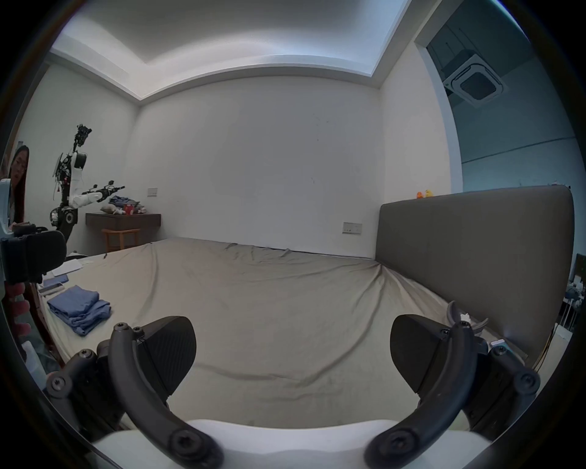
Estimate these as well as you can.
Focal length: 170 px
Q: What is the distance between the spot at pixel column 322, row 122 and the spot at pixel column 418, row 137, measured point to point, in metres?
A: 0.89
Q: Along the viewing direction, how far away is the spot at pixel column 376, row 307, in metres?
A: 0.58
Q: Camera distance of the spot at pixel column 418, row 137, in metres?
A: 0.86
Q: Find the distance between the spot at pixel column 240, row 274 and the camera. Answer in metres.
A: 0.84
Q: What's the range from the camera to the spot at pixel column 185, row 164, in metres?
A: 1.50
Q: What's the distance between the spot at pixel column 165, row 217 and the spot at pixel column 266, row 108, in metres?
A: 1.55
